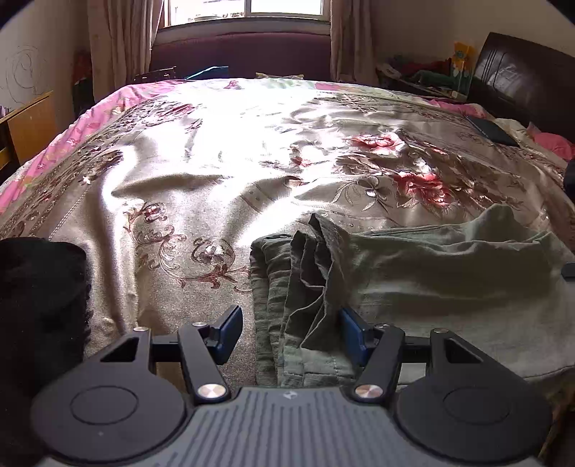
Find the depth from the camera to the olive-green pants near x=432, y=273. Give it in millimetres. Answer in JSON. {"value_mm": 198}
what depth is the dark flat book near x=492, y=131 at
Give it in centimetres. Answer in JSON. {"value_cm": 71.8}
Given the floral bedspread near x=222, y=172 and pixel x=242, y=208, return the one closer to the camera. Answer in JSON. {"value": "pixel x=242, y=208"}
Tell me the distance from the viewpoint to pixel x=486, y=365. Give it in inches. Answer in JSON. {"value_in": 2.3}
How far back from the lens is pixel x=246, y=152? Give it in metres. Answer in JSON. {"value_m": 0.376}
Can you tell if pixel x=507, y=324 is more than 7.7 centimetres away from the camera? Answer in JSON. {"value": true}
